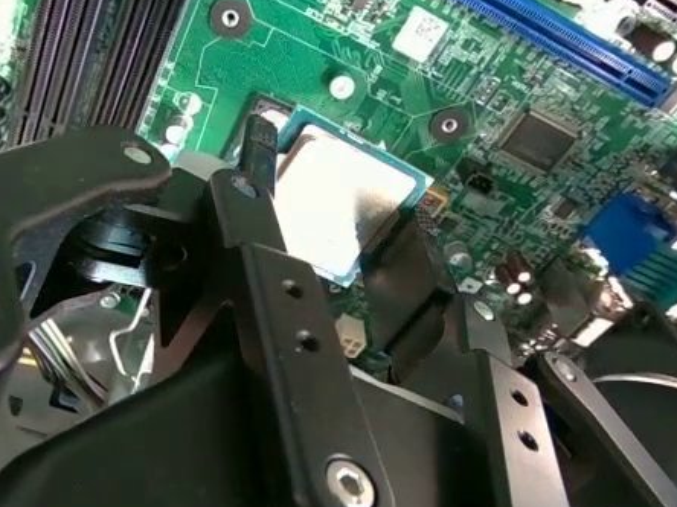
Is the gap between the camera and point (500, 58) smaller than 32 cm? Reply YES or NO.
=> YES
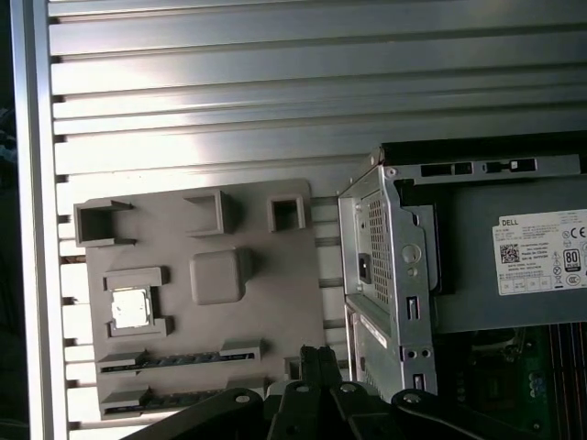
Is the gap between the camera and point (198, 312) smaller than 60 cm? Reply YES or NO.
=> YES
